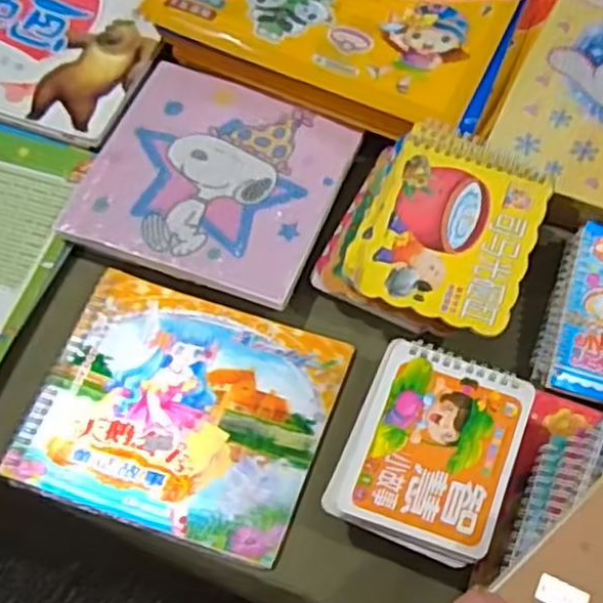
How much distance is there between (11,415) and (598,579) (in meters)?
0.435

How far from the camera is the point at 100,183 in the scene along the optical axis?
65.8cm

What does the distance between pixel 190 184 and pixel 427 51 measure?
9.20 inches

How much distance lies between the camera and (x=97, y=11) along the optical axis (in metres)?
0.766

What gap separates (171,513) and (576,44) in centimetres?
53.8

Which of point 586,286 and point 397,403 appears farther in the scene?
point 586,286

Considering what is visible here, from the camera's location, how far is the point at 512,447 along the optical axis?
488 mm

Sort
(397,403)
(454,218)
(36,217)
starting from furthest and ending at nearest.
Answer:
(36,217) > (454,218) > (397,403)

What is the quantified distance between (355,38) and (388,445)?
14.67 inches

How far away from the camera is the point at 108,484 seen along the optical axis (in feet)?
1.793

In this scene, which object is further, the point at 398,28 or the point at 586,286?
the point at 398,28

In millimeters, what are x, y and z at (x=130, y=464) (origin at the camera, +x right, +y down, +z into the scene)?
(-124, 123, 556)

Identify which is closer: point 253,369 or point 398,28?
point 253,369

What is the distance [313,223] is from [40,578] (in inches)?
28.50

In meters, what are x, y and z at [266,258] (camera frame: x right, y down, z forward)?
(-0.025, -0.031, 0.612)

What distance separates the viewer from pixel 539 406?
0.548m

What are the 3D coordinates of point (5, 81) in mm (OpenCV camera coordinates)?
(-256, -188, 721)

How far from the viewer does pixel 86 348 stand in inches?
23.82

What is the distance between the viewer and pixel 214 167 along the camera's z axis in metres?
0.657

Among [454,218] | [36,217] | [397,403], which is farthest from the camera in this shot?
[36,217]

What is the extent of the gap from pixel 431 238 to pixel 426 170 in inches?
2.20

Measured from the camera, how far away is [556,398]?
1.814 ft

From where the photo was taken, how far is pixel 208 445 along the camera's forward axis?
1.844 ft
